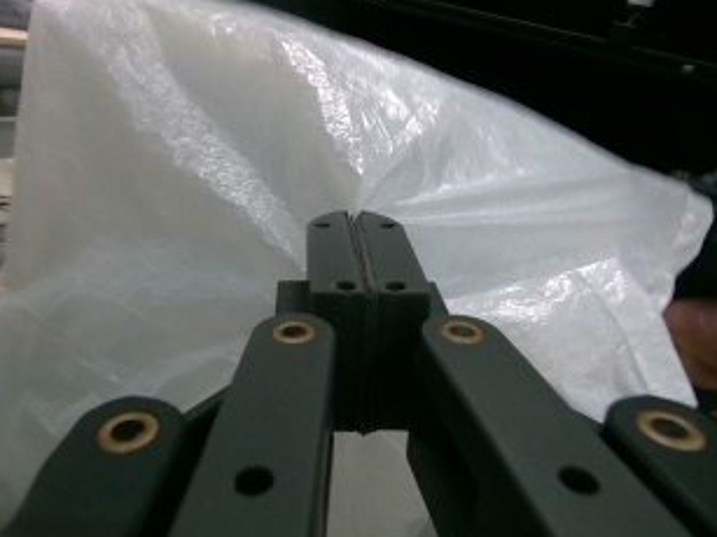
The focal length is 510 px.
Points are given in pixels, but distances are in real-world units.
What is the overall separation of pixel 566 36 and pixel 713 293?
97.9 centimetres

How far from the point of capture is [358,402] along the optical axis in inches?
3.54

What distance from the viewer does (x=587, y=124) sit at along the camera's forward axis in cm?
107.4

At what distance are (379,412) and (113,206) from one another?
11.7 centimetres

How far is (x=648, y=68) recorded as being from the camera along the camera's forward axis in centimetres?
96.8

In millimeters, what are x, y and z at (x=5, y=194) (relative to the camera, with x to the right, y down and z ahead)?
(-1487, -311, 2018)

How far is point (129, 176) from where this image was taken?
0.521 feet

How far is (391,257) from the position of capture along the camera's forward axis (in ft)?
0.322

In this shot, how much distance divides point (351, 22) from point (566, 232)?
4.239 feet

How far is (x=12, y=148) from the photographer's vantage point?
5.768 feet

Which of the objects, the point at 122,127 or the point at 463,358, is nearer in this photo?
the point at 463,358

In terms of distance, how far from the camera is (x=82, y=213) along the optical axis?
0.521 feet

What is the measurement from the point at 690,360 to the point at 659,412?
20.4 centimetres

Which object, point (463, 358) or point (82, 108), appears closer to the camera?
point (463, 358)

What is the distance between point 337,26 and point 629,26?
0.691 meters

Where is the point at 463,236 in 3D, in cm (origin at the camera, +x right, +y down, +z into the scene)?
(3.2, -1.0, 16.0)

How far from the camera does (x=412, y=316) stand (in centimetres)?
8.7

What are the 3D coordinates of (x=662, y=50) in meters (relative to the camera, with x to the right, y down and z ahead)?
(0.552, -0.399, 0.967)

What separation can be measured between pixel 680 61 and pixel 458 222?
101.7 cm

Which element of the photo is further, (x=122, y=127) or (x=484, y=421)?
(x=122, y=127)

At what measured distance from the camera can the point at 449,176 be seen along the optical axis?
169 mm
